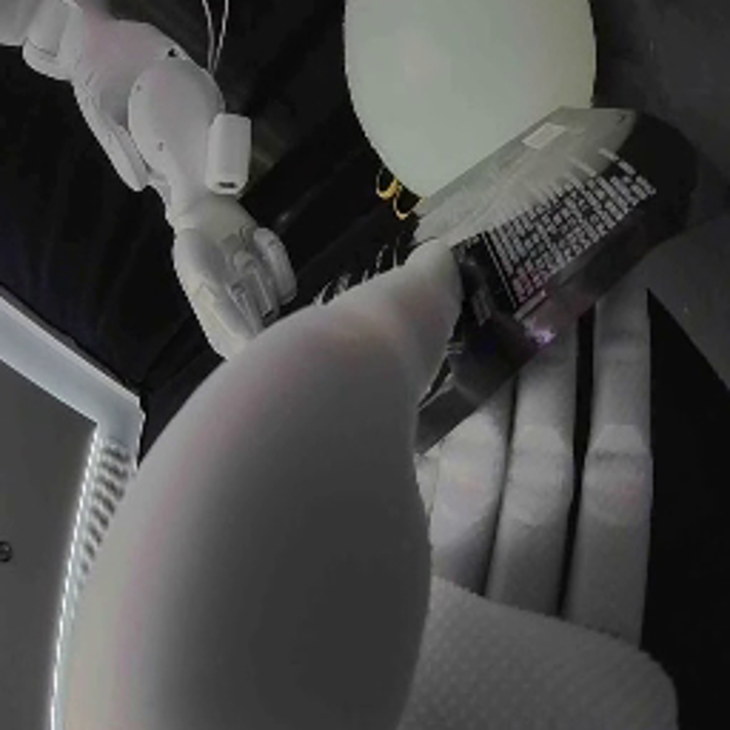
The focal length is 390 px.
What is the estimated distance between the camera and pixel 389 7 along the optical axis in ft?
0.56

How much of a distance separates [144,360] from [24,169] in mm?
852

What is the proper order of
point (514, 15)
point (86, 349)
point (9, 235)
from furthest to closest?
point (86, 349), point (9, 235), point (514, 15)

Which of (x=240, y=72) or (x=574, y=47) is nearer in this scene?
(x=574, y=47)

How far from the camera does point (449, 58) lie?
17.0 cm

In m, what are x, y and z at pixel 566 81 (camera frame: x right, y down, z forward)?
(0.107, -0.121, 0.171)

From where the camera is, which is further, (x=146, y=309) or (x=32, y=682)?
(x=146, y=309)

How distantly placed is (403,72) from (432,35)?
22 millimetres

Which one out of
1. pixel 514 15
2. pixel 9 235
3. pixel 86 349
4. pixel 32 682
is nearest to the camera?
pixel 514 15

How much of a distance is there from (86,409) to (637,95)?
6.146 ft

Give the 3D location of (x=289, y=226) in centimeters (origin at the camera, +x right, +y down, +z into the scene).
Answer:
(-25.6, -38.0, 128.4)

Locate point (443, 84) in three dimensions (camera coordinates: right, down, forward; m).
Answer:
(0.041, -0.114, 0.177)

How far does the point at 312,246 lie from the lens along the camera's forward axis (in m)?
1.25

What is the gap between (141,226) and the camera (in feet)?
4.10

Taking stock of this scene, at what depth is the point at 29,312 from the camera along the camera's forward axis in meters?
1.32

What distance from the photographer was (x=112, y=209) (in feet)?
3.87

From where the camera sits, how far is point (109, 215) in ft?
3.91

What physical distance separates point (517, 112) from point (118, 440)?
181.2 cm

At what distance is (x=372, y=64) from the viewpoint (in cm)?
18.9

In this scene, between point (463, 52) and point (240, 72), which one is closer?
point (463, 52)

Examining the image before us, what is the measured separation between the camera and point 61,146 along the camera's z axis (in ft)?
3.22

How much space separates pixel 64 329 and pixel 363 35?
184.5cm

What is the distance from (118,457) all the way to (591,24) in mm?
1835
